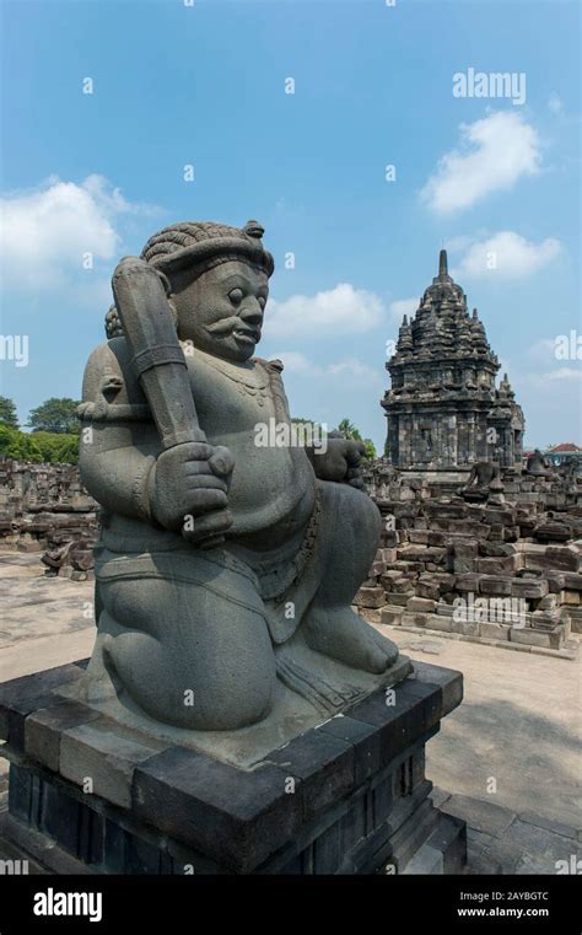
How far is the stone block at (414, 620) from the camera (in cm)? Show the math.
Opposite edges: (401, 618), (427, 620)
Real span: about 35.6 cm
Span in pixels = sqrt((427 - 401)^2 + (620 - 618)^2) = 26 px
Focal length: about 580 px
Distance from the camera = focal length * real span / span in pixels = 580 * 35.6 / 26 = 794.2 cm
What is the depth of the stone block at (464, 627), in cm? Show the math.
Opposite edges: (451, 626), (480, 630)
Real span: about 36.8 cm
Span in pixels = sqrt((480 - 451)^2 + (630 - 626)^2) = 29 px
Distance from the camera = focal length * real span / span in pixels = 580 * 36.8 / 29 = 736.0 cm
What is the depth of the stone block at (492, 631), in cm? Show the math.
Opposite edges: (479, 631), (509, 632)
Real span: about 36.7 cm
Span in pixels = sqrt((509 - 479)^2 + (632 - 631)^2) = 30 px
Distance from the camera = focal length * real span / span in pixels = 580 * 36.7 / 30 = 709.5 cm
